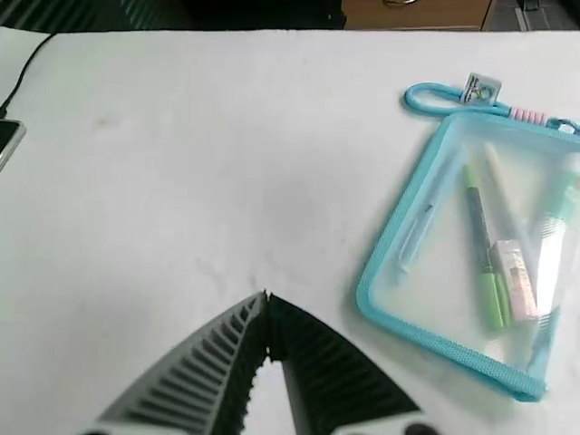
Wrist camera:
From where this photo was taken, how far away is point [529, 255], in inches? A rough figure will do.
12 inches.
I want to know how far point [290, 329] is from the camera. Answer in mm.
116 millimetres.
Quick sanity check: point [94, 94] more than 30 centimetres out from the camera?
Yes.
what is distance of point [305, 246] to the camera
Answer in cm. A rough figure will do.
32 centimetres.
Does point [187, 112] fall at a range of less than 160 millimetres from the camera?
No.
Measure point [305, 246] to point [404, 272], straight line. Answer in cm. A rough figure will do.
8 centimetres.
